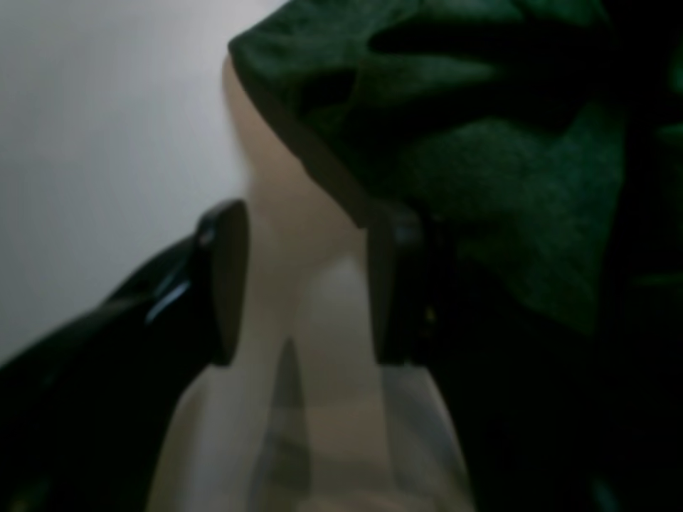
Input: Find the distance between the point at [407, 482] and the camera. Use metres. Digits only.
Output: 0.128
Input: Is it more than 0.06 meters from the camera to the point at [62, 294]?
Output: Yes
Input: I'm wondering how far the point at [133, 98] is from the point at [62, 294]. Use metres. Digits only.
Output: 0.081
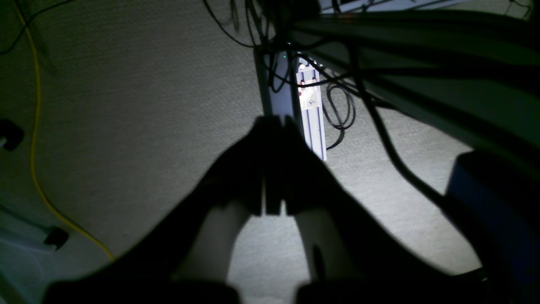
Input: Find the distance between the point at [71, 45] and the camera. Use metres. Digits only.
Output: 0.592
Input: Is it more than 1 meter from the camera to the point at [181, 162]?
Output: No
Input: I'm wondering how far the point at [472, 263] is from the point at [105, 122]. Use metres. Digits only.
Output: 1.844
